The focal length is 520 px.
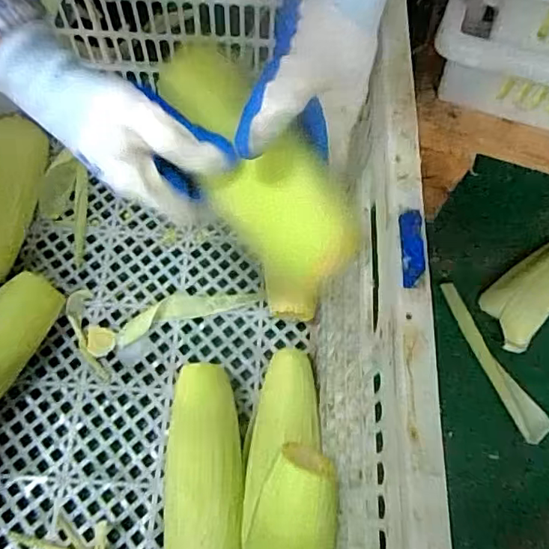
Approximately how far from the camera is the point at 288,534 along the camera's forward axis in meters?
0.345

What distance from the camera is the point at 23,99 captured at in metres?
0.309

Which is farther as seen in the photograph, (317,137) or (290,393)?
(290,393)

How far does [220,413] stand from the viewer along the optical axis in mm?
477

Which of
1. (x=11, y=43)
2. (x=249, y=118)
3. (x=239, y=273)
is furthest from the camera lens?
(x=239, y=273)

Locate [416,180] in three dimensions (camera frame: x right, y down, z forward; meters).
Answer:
(0.072, -0.049, 0.270)

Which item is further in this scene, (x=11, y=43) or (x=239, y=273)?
(x=239, y=273)

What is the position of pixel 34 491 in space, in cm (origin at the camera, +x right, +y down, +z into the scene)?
(-22.6, 20.2, 48.8)

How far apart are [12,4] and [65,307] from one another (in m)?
0.329

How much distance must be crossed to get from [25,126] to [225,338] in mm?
338

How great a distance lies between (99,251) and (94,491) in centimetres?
25.1

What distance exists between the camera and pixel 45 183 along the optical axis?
1.988 feet

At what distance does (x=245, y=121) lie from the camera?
270 mm

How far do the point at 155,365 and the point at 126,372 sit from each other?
30 millimetres

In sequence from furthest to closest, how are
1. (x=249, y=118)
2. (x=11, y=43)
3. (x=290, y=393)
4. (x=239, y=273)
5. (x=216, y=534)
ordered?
(x=239, y=273), (x=290, y=393), (x=216, y=534), (x=11, y=43), (x=249, y=118)

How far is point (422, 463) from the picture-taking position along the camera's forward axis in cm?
21.6

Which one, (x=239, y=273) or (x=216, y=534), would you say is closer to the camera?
(x=216, y=534)

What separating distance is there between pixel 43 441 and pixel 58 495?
5.3 centimetres

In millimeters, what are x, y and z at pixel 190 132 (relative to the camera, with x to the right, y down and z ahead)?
(-49, -82, 299)

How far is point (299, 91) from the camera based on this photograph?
0.272 m

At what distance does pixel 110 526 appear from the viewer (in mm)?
479

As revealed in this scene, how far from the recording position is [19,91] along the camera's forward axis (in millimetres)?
307

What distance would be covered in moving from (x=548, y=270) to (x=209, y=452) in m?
0.426
